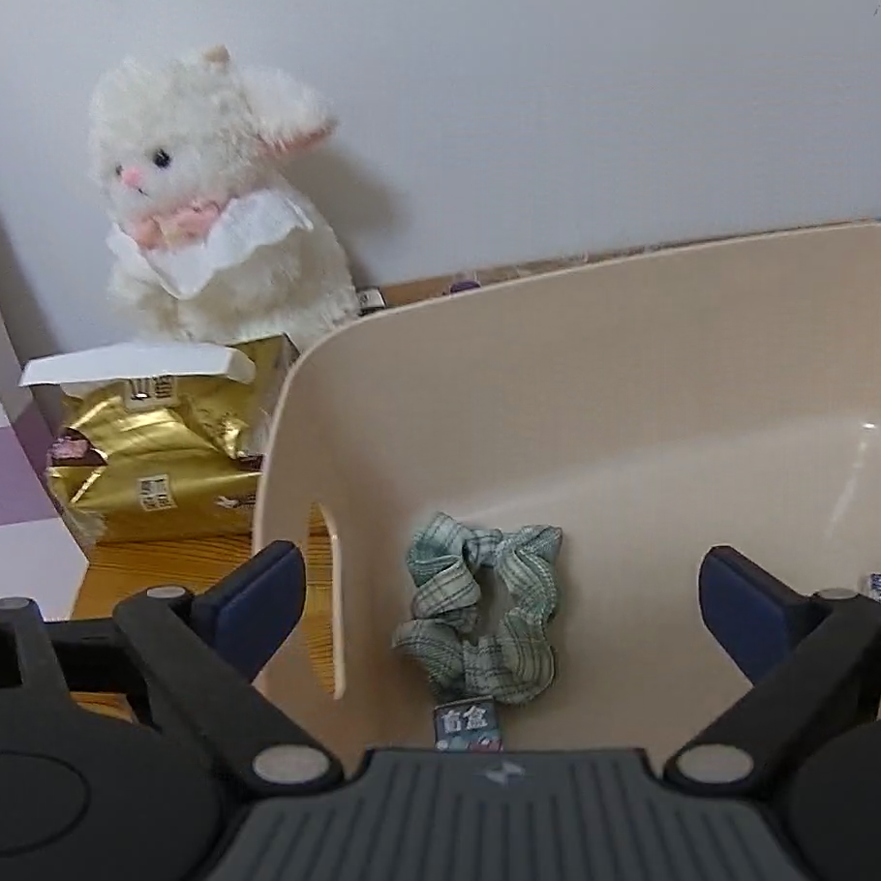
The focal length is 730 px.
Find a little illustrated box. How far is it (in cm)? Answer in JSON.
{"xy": [470, 722], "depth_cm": 24.7}
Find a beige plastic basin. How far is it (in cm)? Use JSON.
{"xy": [698, 331], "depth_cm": 32.1}
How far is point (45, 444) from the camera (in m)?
0.512
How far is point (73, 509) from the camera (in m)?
0.346
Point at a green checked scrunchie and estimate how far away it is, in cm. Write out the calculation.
Location: (485, 605)
Edges: (410, 603), (553, 618)
Apparent span = sqrt((553 - 410)^2 + (618 - 603)^2) = 144 px
Physical span ≈ 5.8 cm
Distance = focal length * physical span / apparent span = 730 * 5.8 / 144 = 29.4 cm
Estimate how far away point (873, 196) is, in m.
0.546
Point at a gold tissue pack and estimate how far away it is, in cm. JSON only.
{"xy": [166, 457], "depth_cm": 34.6}
